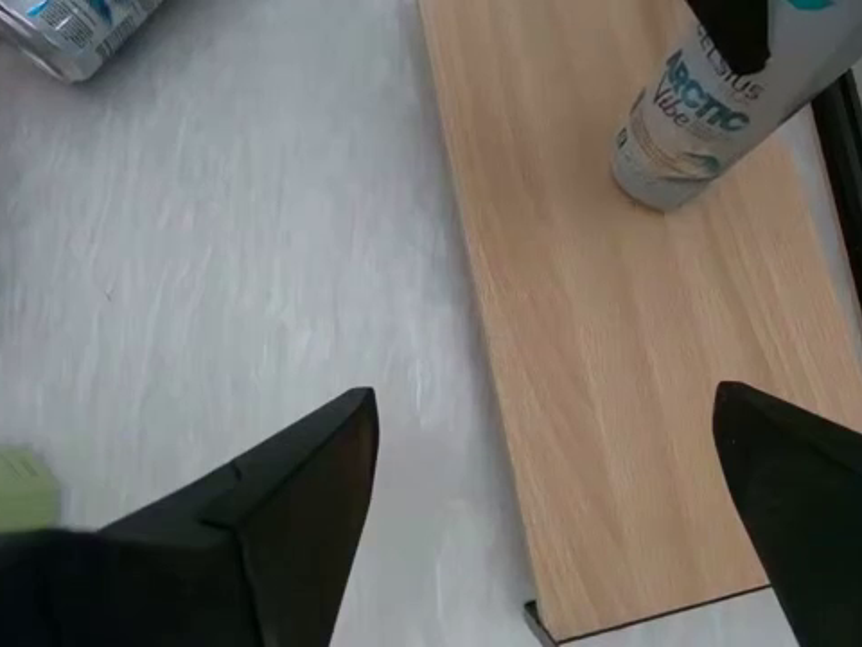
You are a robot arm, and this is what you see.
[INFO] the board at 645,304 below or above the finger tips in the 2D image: Above.
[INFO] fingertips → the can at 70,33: 34 cm.
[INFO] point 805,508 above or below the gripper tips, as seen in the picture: Below.
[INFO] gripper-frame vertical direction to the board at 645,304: Down.
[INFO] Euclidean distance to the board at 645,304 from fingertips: 21 cm.
